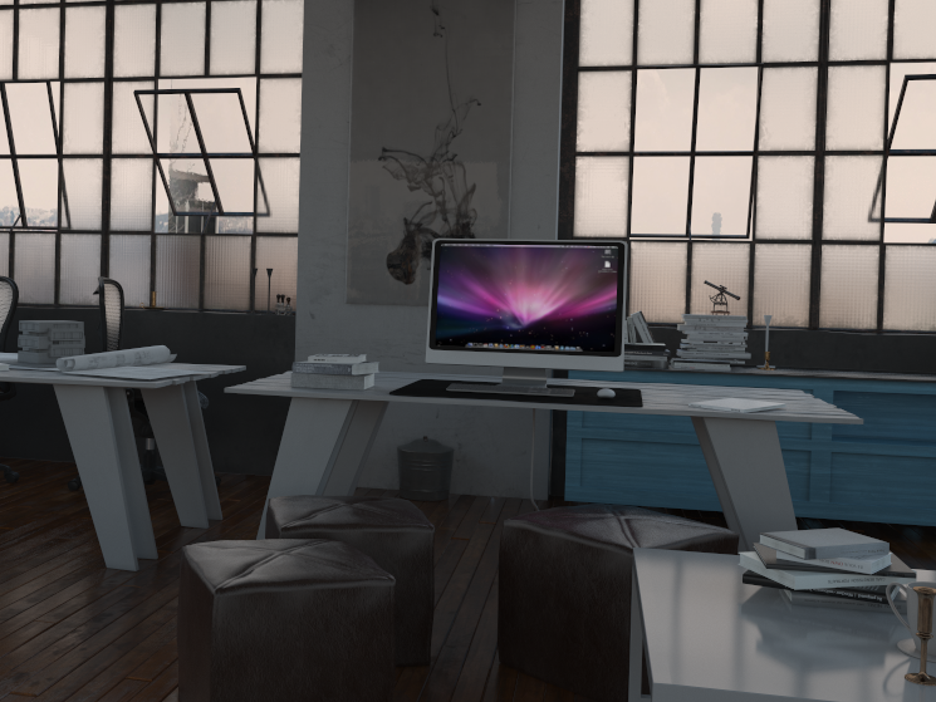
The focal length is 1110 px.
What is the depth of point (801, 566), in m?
2.296
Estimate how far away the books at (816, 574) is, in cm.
230.8
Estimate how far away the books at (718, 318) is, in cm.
545.9
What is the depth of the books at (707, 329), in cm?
549.0
